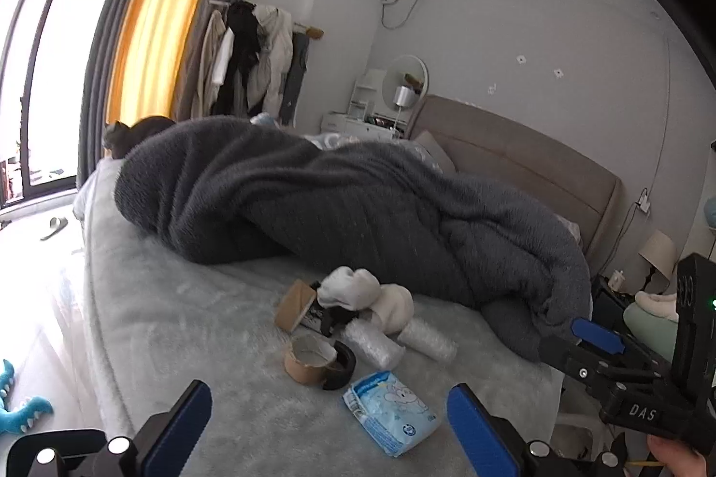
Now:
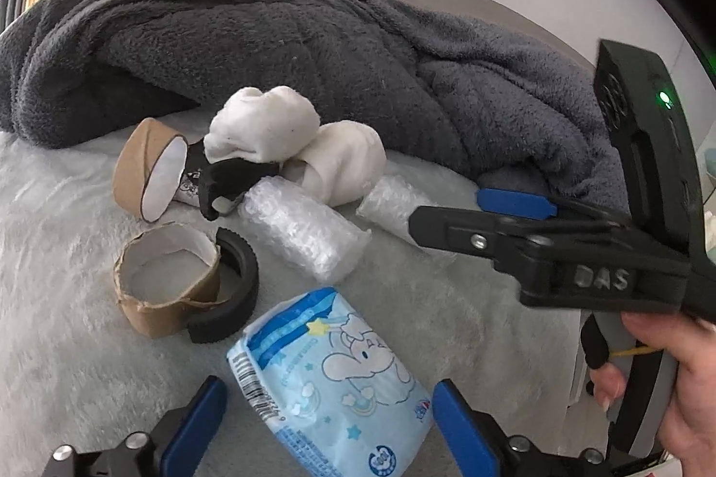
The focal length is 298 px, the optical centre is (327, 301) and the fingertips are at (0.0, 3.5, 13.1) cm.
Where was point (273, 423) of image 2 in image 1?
[363, 417]
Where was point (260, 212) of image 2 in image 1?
[353, 336]
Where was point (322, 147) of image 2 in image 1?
[381, 302]
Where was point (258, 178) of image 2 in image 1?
[350, 318]
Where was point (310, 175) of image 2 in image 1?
[375, 317]
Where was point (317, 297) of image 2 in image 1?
[381, 374]
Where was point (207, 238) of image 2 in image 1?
[329, 345]
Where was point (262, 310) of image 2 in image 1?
[356, 379]
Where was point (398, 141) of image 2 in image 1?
[425, 289]
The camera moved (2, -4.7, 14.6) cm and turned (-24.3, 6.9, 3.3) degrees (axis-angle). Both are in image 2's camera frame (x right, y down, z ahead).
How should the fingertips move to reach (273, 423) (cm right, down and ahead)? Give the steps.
Match in image 1: (363, 417)
Lens distortion: small
With the camera's turn undone = (363, 417) rotated by (24.3, -6.9, -3.3) degrees = (328, 284)
Shift in y = 284 - 423 = -139 px
Pixels from centre = 284 - 301 = -17 px
Depth = (focal length * move down - pixels from centre * move ahead) / shift = (298 * (-4.7) - (-17) * 14.6) / (-139) = (-1400.6 - (-248.2)) / (-139) = -1152.4 / (-139) = 8.3 cm
Right of the camera: about -1.6 cm
Down from the camera: about 3.7 cm
From the fingertips = (right, down, depth) - fingertips = (-1.6, 3.7, 8.3) - (0.0, 3.5, 13.1) = (-1.6, 0.2, -4.8) cm
If I closed now, would that point be between the fingertips? maybe
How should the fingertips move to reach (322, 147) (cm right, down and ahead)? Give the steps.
Match in image 1: (381, 302)
Lens distortion: significant, but it mostly cancels in the depth
With the camera's turn undone = (381, 302) rotated by (24.3, -6.9, -3.3) degrees = (344, 166)
Shift in x = 344 - 322 = 22 px
Pixels from centre = 344 - 327 = 17 px
Depth = (focal length * move right - pixels from centre * move ahead) / shift = (298 * 2 - 17 * 14.6) / 22 = (596 - 248.2) / 22 = 347.8 / 22 = 15.8 cm
Right of the camera: about -0.3 cm
Down from the camera: about -9.1 cm
From the fingertips = (right, down, depth) - fingertips = (-0.3, -9.1, 15.8) - (0.0, 3.5, 13.1) = (-0.3, -12.6, 2.7) cm
If I closed now, would that point be between the fingertips? no
